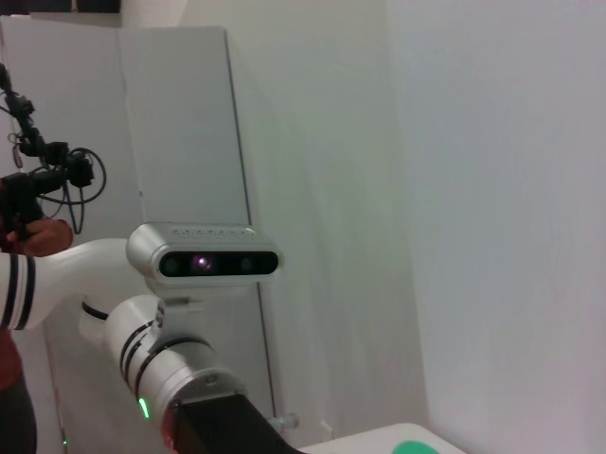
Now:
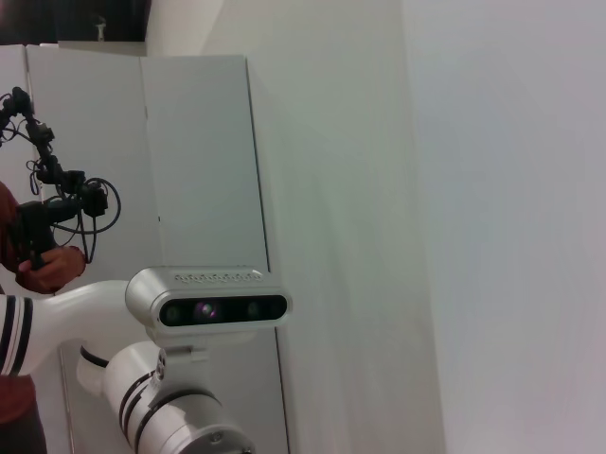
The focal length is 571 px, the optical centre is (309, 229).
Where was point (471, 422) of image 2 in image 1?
[448, 380]
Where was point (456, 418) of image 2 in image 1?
[434, 377]
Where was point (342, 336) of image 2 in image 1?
[324, 305]
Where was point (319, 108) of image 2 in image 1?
[300, 80]
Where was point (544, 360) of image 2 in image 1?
[516, 319]
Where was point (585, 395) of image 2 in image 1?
[554, 350]
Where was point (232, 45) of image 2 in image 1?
[210, 17]
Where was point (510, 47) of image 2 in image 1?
[486, 18]
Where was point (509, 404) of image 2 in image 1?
[484, 361]
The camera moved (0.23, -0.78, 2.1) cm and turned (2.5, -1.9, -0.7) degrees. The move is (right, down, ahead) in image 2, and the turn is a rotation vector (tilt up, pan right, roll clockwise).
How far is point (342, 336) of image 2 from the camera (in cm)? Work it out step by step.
In image 1: (324, 305)
Lens distortion: small
Without the rotation = (324, 305) rotated by (-2.5, 1.9, 0.7) degrees = (342, 331)
Disparity in y = 331 - 336 = -5 px, too small to triangulate
Estimated depth: about 145.1 cm
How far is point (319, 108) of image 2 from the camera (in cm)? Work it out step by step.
In image 1: (300, 80)
Lens distortion: small
Without the rotation = (300, 80) rotated by (-2.5, 1.9, 0.7) degrees = (321, 106)
Disparity in x = 321 - 319 = 2 px, too small to triangulate
Estimated depth: about 149.2 cm
